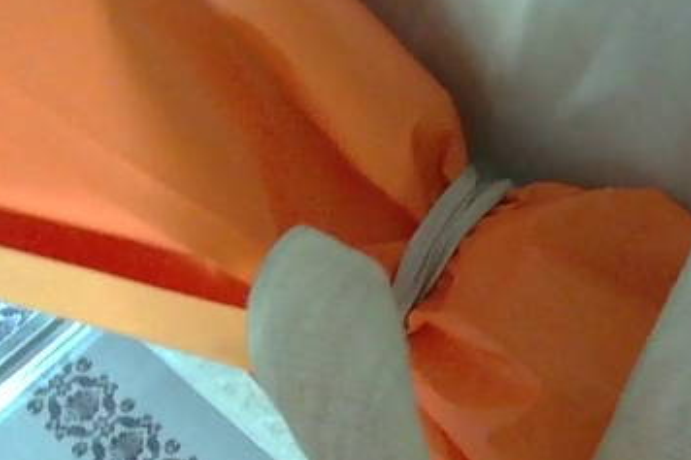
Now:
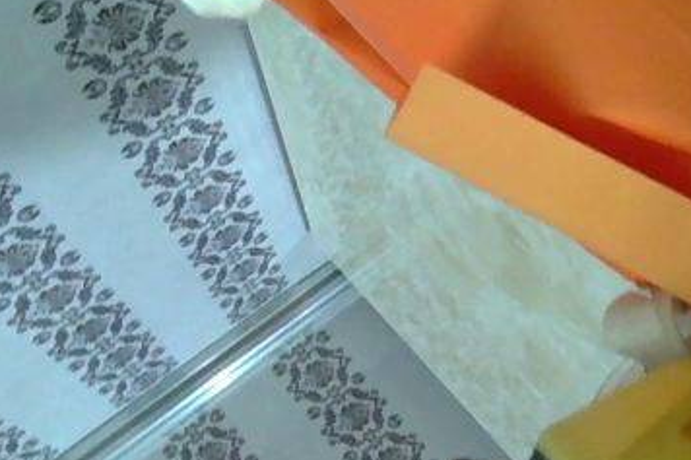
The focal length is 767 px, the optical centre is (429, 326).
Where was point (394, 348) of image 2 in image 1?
[165, 368]
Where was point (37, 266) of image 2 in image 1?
out of view
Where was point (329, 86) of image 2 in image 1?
out of view
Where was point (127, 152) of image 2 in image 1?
out of view
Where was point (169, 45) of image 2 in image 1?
out of view
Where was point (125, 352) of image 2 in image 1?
out of view
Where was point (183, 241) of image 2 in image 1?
out of view
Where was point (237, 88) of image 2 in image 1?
out of view
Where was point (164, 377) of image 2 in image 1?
out of view
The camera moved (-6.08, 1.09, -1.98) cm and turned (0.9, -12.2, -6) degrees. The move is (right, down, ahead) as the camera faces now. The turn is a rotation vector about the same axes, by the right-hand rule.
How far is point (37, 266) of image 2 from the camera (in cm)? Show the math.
Match in image 1: out of view, so can't triangulate
Estimated depth ≈ 52.6 cm
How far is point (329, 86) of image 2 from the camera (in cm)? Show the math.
Match in image 1: out of view, so can't triangulate
Estimated depth ≈ 42.0 cm
